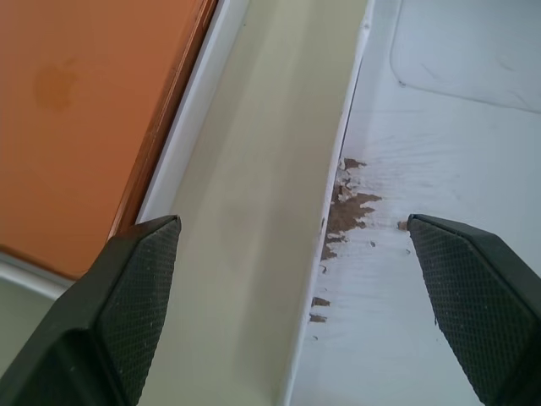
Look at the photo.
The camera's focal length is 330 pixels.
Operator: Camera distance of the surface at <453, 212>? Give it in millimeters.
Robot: 130
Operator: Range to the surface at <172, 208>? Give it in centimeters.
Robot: 13.5
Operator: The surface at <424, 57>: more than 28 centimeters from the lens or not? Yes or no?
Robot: no
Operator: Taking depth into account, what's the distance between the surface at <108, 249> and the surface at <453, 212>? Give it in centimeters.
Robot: 12.2
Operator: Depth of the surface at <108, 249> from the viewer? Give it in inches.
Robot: 2.8
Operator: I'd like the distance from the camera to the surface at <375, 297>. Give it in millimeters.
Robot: 128
